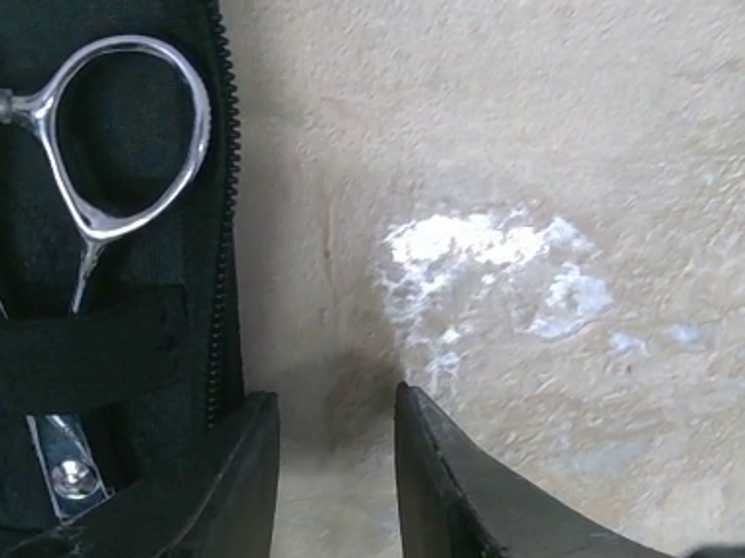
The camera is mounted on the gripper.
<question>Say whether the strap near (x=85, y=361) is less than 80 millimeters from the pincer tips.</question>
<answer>yes</answer>
